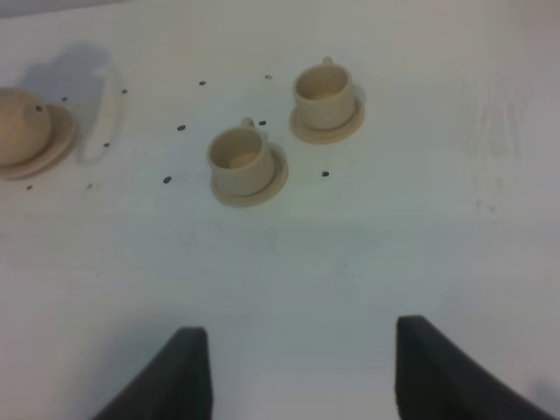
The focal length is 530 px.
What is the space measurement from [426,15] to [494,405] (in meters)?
0.56

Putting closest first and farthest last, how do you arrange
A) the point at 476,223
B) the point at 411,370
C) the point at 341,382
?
the point at 411,370, the point at 341,382, the point at 476,223

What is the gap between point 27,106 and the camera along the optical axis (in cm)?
51.2

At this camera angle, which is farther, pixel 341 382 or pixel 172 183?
pixel 172 183

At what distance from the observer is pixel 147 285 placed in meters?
0.43

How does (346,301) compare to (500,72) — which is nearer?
(346,301)

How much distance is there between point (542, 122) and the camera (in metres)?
0.44

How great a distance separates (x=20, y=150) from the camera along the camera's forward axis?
0.53 metres

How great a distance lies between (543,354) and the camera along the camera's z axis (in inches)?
12.88

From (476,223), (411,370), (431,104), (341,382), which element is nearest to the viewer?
(411,370)

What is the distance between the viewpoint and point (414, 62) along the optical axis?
1.724 ft

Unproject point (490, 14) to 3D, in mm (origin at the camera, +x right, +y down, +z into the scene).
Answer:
(217, -203, 544)

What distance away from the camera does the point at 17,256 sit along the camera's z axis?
1.585 ft

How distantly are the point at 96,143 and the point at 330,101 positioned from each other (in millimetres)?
260

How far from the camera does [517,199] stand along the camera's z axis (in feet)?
1.32

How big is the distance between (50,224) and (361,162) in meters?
0.29

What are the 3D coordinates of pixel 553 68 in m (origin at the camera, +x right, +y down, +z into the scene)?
(0.247, -0.130, 0.477)

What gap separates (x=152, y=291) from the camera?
0.43 meters

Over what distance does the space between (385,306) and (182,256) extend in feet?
0.57

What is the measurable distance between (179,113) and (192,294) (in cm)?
22.7

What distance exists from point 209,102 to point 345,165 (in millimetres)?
180

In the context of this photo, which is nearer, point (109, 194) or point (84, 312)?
point (84, 312)

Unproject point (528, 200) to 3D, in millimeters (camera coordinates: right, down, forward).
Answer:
(187, -9, 398)
